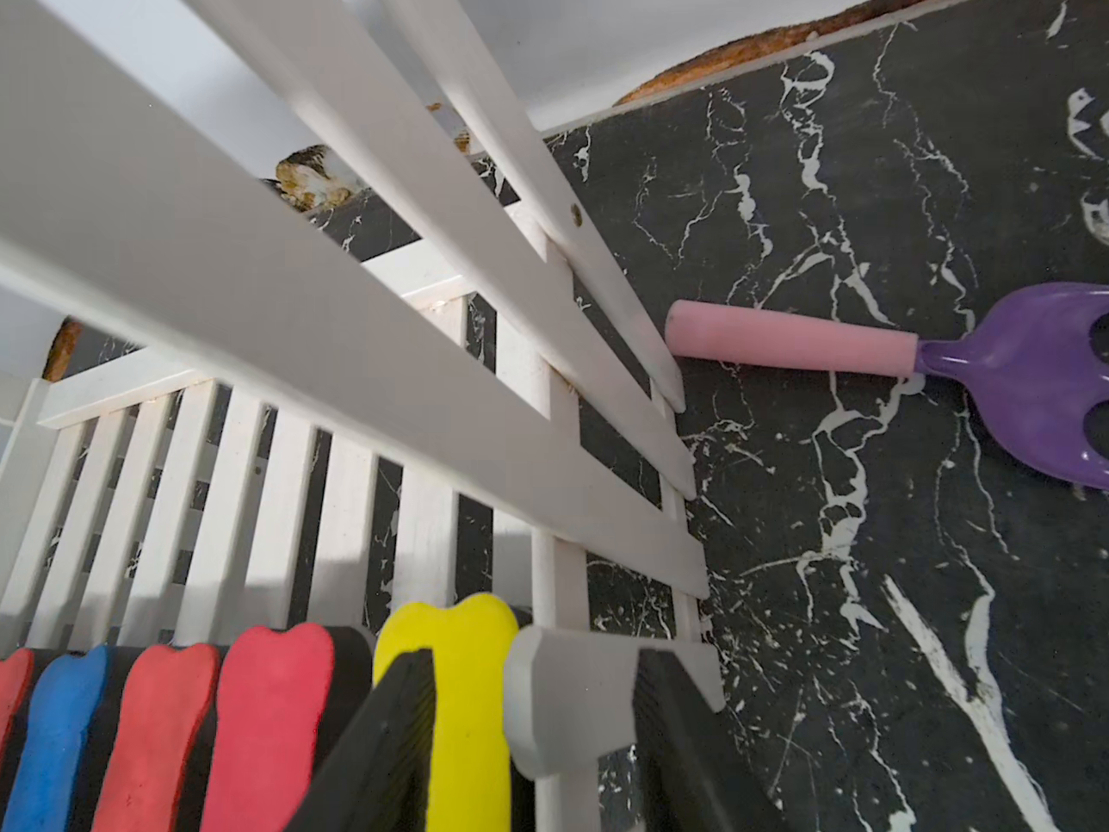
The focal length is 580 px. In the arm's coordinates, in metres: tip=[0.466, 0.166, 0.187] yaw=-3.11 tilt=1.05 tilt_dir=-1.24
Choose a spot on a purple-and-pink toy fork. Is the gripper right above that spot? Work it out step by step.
Purple-and-pink toy fork: at (1076, 381)
Where the gripper would land: (591, 683)
Offset right in the picture: about 0.136 m
Offset up in the picture: about 0.092 m
Picture right, in the arm's axes = (cos(yaw), sin(yaw)) = (cos(-3.11), sin(-3.11)) = (-1.000, -0.032)
Picture up, in the arm's axes = (-sin(yaw), cos(yaw)) = (0.032, -1.000)
Move = offset right * picture right + offset up * picture up = 0.136 * (-1.000, -0.032) + 0.092 * (0.032, -1.000) = (-0.133, -0.096) m
Goal = tip + move = (0.466, 0.166) + (-0.133, -0.096) = (0.333, 0.070) m
Distance to move = sqrt((-0.133)^2 + (-0.096)^2) = 0.164 m
Lined up (within 0.02 m)? 0.164 >= 0.02, so no
